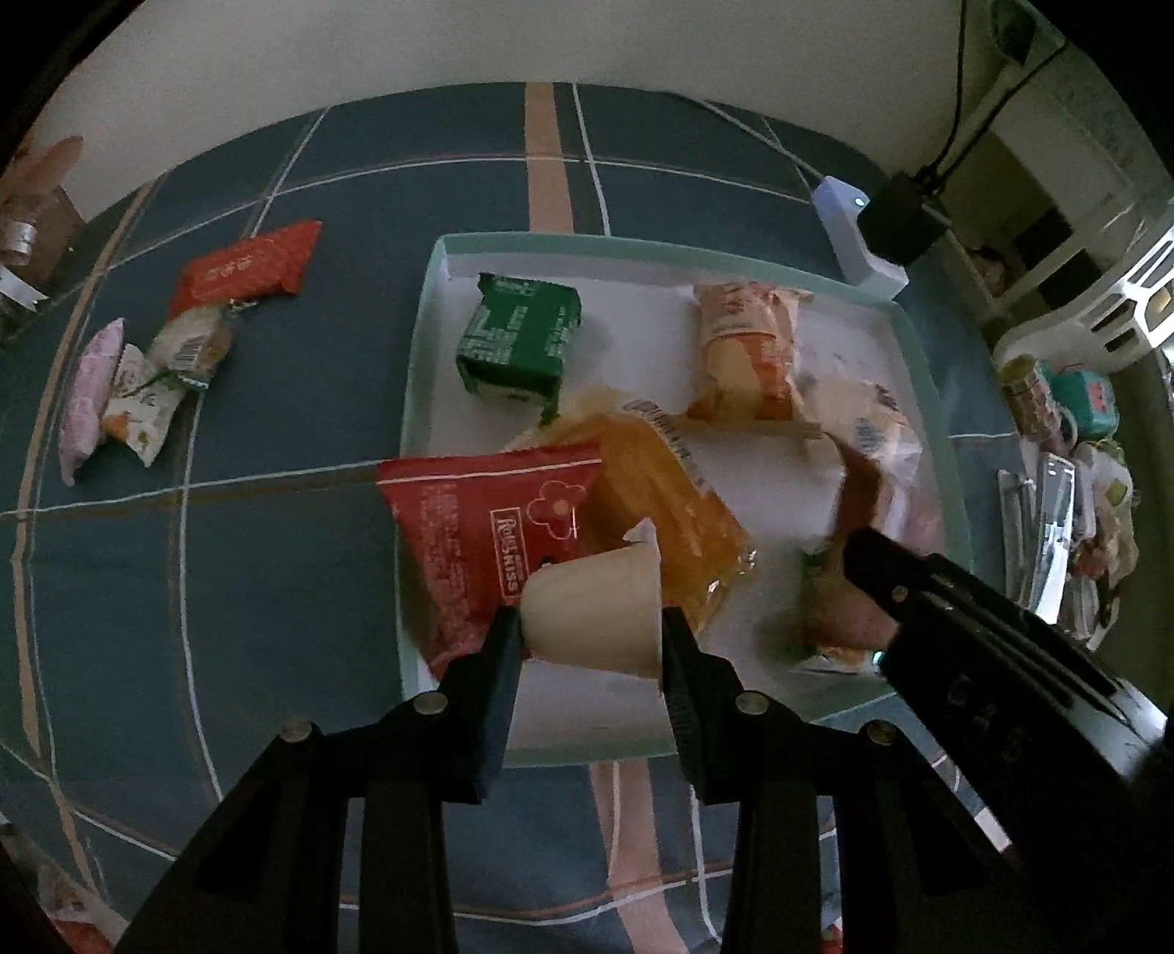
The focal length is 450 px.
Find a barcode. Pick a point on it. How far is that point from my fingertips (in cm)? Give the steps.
Where the fingertips would meet: at (582, 620), depth ≈ 13.1 cm
Barcode: at (642, 409), depth ≈ 16.0 cm
Forward = object depth - fingertip depth = 16.0 - 13.1 = 2.9 cm
Right of the fingertips ≈ 2.2 cm
Down from the fingertips ≈ -6.9 cm
Distance = √(forward² + right² + down²) = √(2.9² + 2.2² + (-6.9)²) = 7.8 cm
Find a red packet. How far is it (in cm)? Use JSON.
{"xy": [258, 266], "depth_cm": 19.1}
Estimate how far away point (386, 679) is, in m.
0.167
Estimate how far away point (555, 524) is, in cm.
14.1
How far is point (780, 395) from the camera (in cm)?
17.2
